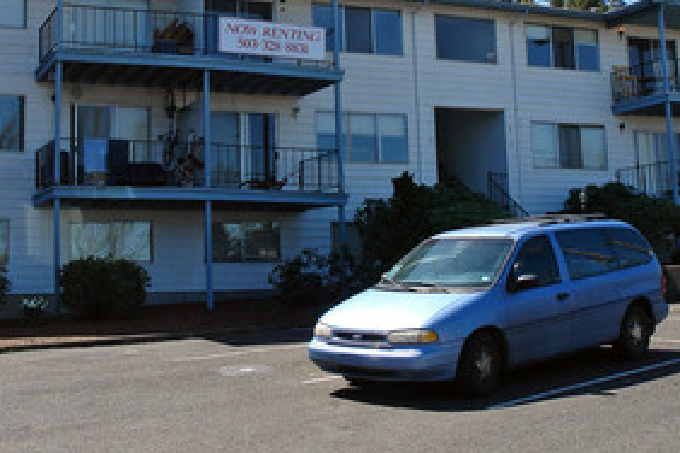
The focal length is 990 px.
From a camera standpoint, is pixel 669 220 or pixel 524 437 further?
pixel 669 220

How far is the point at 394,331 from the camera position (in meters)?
9.06

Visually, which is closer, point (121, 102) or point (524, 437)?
point (524, 437)

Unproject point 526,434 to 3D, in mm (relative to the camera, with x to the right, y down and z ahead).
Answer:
(1391, 1541, 7561)

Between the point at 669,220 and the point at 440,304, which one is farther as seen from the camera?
the point at 669,220

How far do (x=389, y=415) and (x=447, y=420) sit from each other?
525 mm

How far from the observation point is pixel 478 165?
90.9 ft

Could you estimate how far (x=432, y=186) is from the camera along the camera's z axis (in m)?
23.2

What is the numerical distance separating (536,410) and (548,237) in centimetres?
253

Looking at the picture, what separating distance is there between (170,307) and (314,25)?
25.5 ft

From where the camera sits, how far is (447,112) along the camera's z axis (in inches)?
1119

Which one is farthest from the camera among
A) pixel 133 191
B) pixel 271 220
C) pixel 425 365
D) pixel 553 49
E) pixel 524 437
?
pixel 553 49

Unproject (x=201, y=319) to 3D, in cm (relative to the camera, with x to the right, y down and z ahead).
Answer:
(-267, 176, 1918)

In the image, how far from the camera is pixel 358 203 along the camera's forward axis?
975 inches

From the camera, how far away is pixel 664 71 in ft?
89.4

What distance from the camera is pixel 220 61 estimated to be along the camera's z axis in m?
20.8

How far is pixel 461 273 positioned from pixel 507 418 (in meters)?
2.10

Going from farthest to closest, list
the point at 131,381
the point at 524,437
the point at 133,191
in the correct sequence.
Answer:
the point at 133,191, the point at 131,381, the point at 524,437

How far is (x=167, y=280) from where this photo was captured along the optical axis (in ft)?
73.4

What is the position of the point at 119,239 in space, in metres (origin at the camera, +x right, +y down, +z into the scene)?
(-4.93, 0.28, 22.03)

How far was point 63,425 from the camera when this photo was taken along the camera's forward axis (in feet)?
28.0

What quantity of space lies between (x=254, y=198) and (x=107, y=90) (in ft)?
14.5

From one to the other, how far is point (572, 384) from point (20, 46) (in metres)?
16.0
